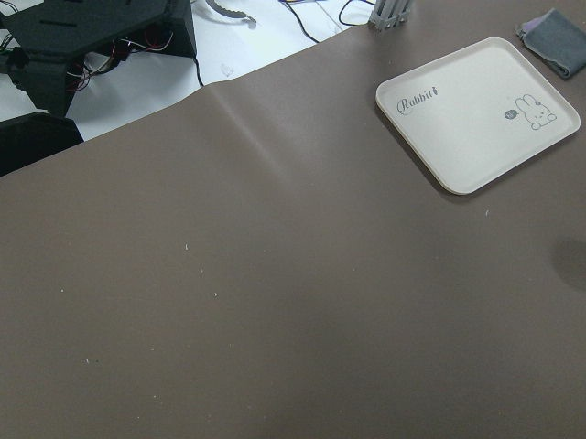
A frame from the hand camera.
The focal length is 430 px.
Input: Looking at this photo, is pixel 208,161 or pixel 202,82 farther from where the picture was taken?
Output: pixel 202,82
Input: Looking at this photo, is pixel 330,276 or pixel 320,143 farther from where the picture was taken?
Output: pixel 320,143
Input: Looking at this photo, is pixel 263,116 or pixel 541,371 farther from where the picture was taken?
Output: pixel 263,116
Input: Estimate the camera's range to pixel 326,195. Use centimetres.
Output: 59.0
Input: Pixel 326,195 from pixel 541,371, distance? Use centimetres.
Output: 35.2
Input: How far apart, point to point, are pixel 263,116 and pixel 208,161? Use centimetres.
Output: 11.1
